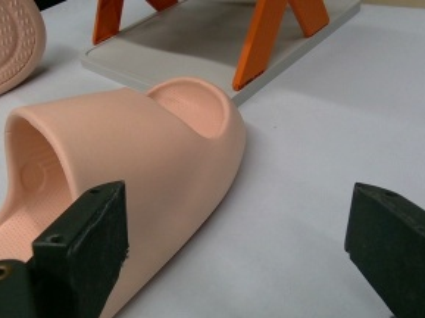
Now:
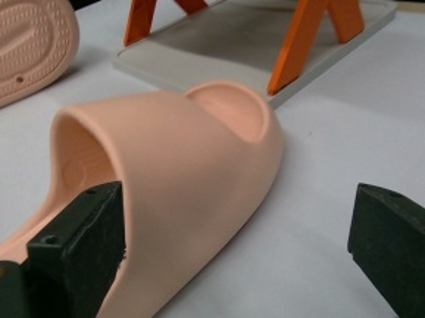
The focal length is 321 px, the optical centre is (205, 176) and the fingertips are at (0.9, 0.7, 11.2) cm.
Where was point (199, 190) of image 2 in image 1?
[154, 188]
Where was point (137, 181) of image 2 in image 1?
[87, 182]
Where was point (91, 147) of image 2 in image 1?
[46, 149]
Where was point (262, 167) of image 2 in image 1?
[222, 163]
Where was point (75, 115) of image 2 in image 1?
[25, 117]
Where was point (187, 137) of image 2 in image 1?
[142, 136]
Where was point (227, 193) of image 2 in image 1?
[185, 190]
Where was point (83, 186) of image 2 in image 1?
[44, 188]
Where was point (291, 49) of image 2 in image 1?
[254, 43]
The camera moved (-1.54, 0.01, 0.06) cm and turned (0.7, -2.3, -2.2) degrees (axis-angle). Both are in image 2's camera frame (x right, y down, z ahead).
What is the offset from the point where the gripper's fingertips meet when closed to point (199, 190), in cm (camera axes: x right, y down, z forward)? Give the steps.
Match in image 1: (154, 188)
Lens distortion: small
With the camera's turn undone = (154, 188) rotated by (-0.7, 2.3, 2.2) degrees = (167, 190)
Shift in x = 167 - 199 = -32 px
Pixels from centre = 167 - 205 = -38 px
Depth = (focal length * move right - pixels from centre * move ahead) / shift = (321 * (-1.54) - (-38) * 0.06) / (-32) = (-494.34 - (-2.28)) / (-32) = -492.06 / (-32) = 15.4 cm
Right of the camera = (x - centre x) * depth / focal length = (199 - 205) * 15.4 / 321 = -0.3 cm
Down from the camera = (y - centre y) * depth / focal length = (190 - 176) * 15.4 / 321 = 0.7 cm
From the fingertips = (right, down, depth) - fingertips = (-0.3, 0.7, 15.4) - (0.9, 0.7, 11.2) = (-1.2, 0.0, 4.2) cm
Between the fingers? no
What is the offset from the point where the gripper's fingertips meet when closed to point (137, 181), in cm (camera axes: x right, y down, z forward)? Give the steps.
Match in image 1: (87, 182)
Lens distortion: small
With the camera's turn undone = (87, 182) rotated by (-0.7, 2.3, 2.2) degrees = (101, 182)
Shift in x = 101 - 137 = -36 px
Pixels from centre = 101 - 205 = -104 px
Depth = (focal length * move right - pixels from centre * move ahead) / shift = (321 * (-1.54) - (-104) * 0.06) / (-36) = (-494.34 - (-6.24)) / (-36) = -488.1 / (-36) = 13.6 cm
Right of the camera = (x - centre x) * depth / focal length = (137 - 205) * 13.6 / 321 = -2.9 cm
Down from the camera = (y - centre y) * depth / focal length = (181 - 176) * 13.6 / 321 = 0.2 cm
From the fingertips = (right, down, depth) - fingertips = (-2.9, 0.2, 13.6) - (0.9, 0.7, 11.2) = (-3.8, -0.5, 2.4) cm
Between the fingers? no
